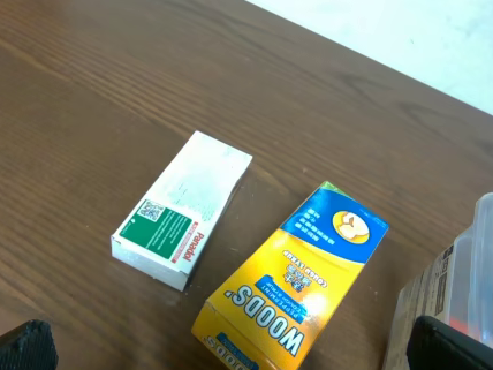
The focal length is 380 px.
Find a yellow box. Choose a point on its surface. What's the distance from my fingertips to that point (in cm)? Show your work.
Where the fingertips would meet: pixel (219, 338), depth ≈ 9.5 cm
Yellow box: pixel (267, 312), depth ≈ 19.8 cm
Forward = object depth - fingertip depth = 19.8 - 9.5 = 10.3 cm
Right of the fingertips ≈ 2.4 cm
Down from the fingertips ≈ 2.3 cm
Straight-line distance = √(forward² + right² + down²) = √(10.3² + 2.4² + 2.3²) = 10.8 cm
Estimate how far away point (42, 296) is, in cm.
21.3
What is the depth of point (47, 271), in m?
0.223
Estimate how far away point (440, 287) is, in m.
0.208
